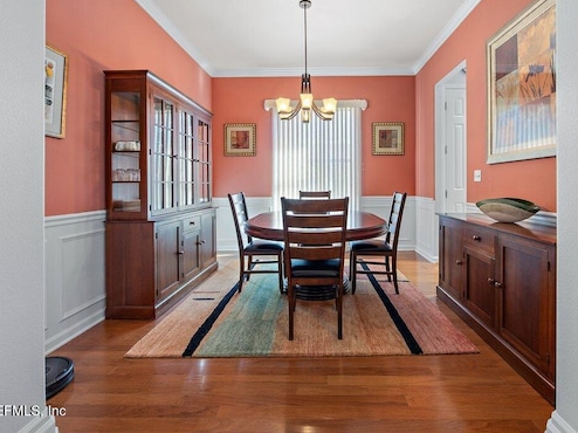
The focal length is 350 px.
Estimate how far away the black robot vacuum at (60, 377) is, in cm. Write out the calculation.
Opposite edges: (48, 356), (48, 399)
Real size: about 23.9 cm
Size in the image = 399 - 356 = 43 px
Distance = focal length * real size / size in the image = 350 * 23.9 / 43 = 194.5 cm
